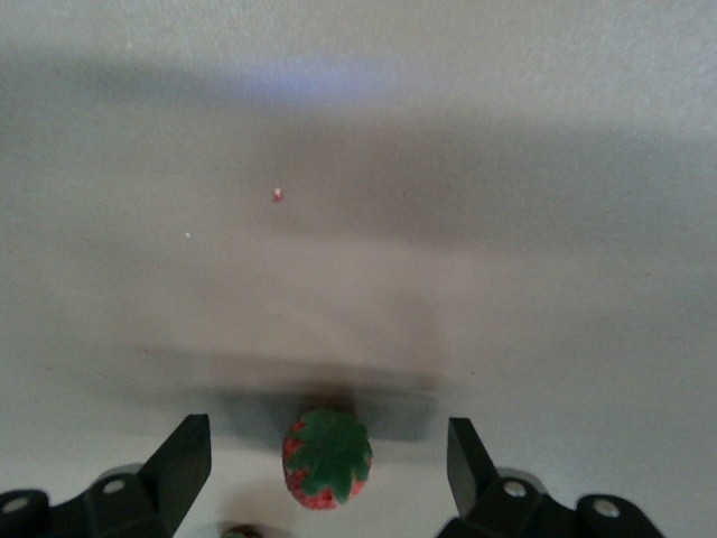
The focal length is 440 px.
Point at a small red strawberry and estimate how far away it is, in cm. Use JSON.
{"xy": [327, 454], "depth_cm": 13.6}
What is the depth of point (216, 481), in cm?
17.0
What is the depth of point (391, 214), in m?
0.127
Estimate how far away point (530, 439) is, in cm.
16.2
